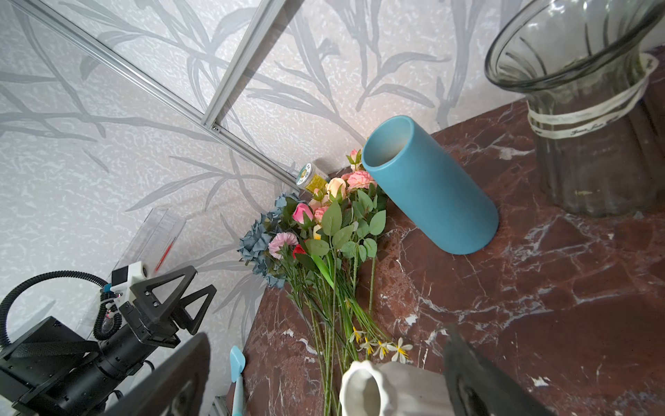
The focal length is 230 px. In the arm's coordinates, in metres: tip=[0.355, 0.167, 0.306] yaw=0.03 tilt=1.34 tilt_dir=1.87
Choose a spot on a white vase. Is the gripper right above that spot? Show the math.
White vase: at (391, 389)
Going straight down, the gripper lands at: (537, 408)
Error right in the image: about -0.058 m
Error up in the image: about 0.003 m
Image right, in the arm's axes = (cos(yaw), sin(yaw)) = (cos(0.03), sin(0.03)) = (1.000, 0.030)
Image up, in the arm's axes = (-sin(yaw), cos(yaw)) = (-0.030, 1.000)
Move = error right * image right + error up * image up = -0.058 * (1.000, 0.030) + 0.003 * (-0.030, 1.000) = (-0.058, 0.001) m
New position = tip + move = (0.355, 0.167) + (-0.058, 0.001) = (0.297, 0.168) m
Distance to move = sqrt((-0.058)^2 + 0.001^2) = 0.058 m
Lined up (within 0.02 m)? 0.058 >= 0.02, so no
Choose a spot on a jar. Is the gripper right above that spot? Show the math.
Jar: at (564, 55)
Going straight down, the gripper lands at: (537, 408)
Error right in the image: about 0.171 m
Error up in the image: about 0.206 m
Image right, in the arm's axes = (cos(yaw), sin(yaw)) = (cos(0.03), sin(0.03)) = (1.000, 0.030)
Image up, in the arm's axes = (-sin(yaw), cos(yaw)) = (-0.030, 1.000)
Move = error right * image right + error up * image up = 0.171 * (1.000, 0.030) + 0.206 * (-0.030, 1.000) = (0.165, 0.211) m
New position = tip + move = (0.355, 0.167) + (0.165, 0.211) = (0.520, 0.378) m
Distance to move = sqrt(0.165^2 + 0.211^2) = 0.268 m
Lined up (within 0.02 m)? 0.268 >= 0.02, so no
